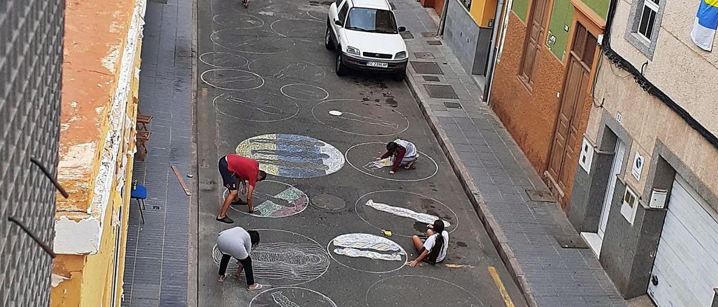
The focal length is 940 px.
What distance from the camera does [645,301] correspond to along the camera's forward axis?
43.6 ft

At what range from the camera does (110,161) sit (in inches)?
262

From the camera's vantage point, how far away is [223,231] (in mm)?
12968

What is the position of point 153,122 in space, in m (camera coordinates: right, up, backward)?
(-3.83, 0.57, -17.49)

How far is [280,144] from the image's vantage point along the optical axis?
1765cm

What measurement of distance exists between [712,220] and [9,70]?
33.2 ft

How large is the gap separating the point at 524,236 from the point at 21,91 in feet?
39.2

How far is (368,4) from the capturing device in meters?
22.9

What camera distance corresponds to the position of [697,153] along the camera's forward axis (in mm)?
11731

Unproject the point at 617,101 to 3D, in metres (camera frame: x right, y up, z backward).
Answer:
(3.88, 0.77, -14.09)

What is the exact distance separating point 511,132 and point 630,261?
5.99m

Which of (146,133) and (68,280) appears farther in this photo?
(146,133)

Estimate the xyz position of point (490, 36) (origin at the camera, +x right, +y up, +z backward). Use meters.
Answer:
(3.03, 2.69, -21.61)

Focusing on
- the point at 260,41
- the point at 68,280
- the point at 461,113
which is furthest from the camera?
the point at 260,41

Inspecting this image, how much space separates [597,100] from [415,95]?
673 cm

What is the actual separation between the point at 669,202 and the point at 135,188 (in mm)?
7580

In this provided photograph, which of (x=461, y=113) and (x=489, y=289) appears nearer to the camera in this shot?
(x=489, y=289)

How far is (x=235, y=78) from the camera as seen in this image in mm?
20830

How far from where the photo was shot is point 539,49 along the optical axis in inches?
701

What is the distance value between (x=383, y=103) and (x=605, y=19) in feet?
22.4

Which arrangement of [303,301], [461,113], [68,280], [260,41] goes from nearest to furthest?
[68,280], [303,301], [461,113], [260,41]

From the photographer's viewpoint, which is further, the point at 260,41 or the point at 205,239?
the point at 260,41

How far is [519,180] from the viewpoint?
16.9 metres
